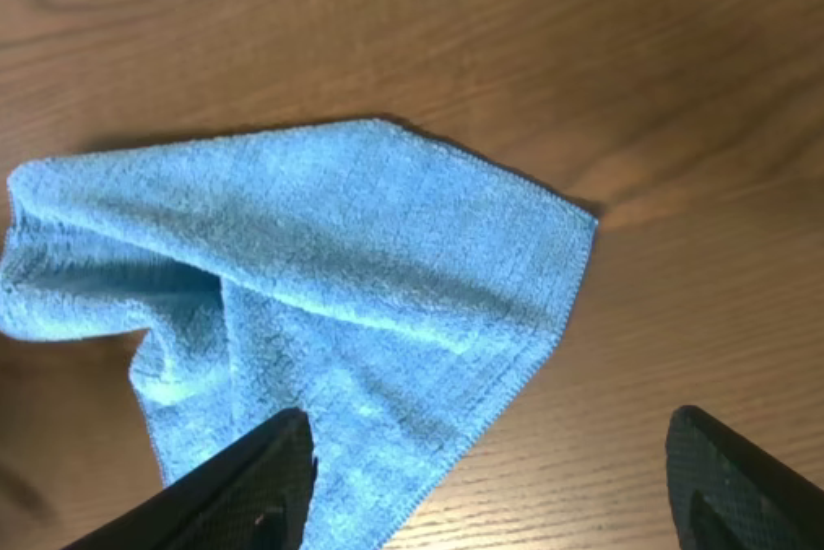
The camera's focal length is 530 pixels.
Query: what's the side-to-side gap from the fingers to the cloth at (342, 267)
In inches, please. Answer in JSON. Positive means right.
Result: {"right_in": -3}
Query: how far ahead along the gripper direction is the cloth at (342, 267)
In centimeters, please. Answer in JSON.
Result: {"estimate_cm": 17}
